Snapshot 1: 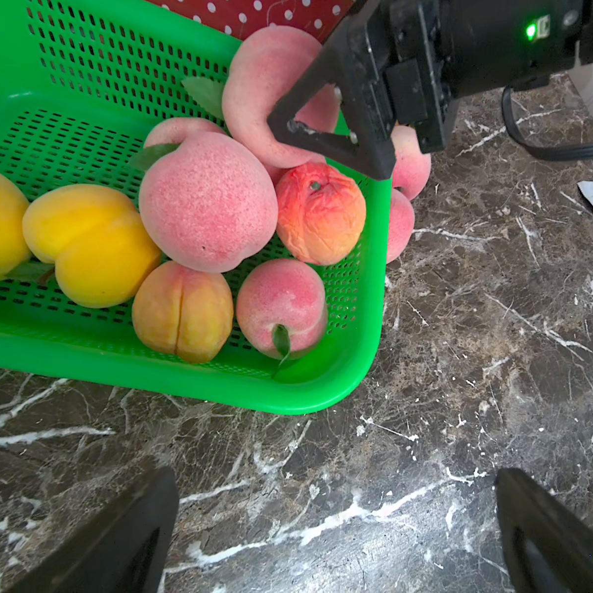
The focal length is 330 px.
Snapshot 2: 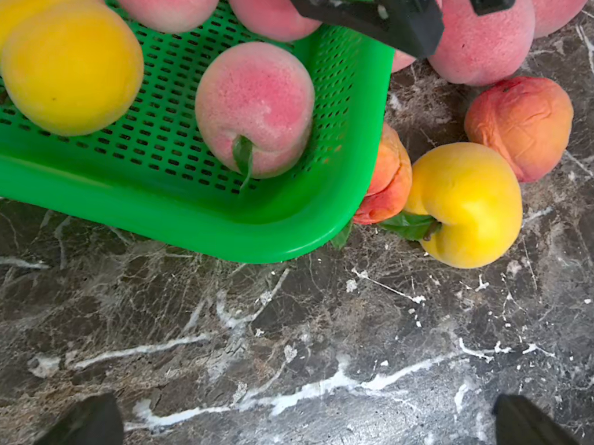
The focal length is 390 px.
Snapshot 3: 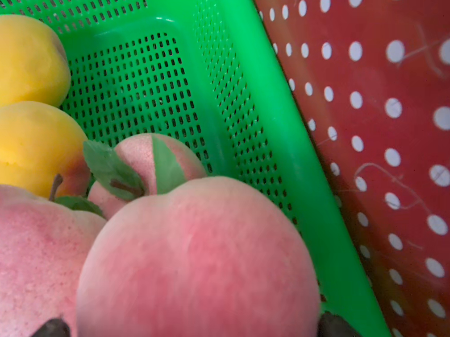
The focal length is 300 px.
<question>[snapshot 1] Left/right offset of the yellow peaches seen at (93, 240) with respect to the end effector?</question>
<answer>Left by 15.7 cm.</answer>
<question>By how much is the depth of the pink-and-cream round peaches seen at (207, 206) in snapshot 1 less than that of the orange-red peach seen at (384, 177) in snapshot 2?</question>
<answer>5.8 cm.</answer>
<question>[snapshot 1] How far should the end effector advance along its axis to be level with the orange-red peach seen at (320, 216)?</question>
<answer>Approx. 17.5 cm.</answer>
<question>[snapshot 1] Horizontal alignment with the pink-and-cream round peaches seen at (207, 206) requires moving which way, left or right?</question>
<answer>Left.</answer>
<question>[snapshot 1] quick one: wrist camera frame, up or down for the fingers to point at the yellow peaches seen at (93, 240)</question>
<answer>Up.</answer>
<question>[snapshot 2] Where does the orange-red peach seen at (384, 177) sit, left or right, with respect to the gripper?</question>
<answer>Right.</answer>
